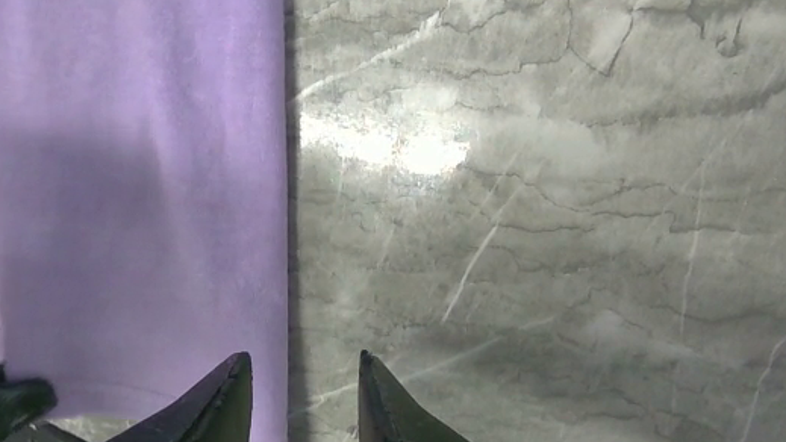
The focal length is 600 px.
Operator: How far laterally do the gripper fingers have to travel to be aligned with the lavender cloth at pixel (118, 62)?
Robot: I'd say 0.056 m to the left.
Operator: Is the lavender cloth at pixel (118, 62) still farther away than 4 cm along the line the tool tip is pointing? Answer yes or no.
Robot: yes
